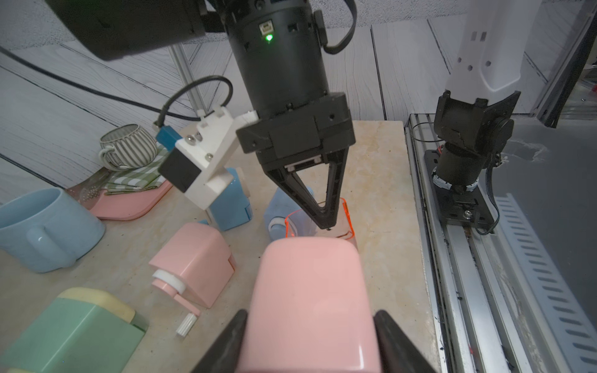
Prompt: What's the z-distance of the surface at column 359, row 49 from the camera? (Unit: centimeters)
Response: Somewhere near 54.0 cm.

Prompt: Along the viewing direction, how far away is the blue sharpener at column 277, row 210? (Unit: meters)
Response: That's 0.252 m.

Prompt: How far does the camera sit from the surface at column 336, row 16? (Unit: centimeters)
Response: I'd estimate 51.8 cm.

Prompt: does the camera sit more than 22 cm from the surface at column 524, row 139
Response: Yep

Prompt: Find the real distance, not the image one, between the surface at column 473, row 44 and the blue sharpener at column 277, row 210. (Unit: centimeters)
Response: ~29.4 cm

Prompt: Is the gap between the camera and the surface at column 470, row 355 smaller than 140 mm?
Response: Nope

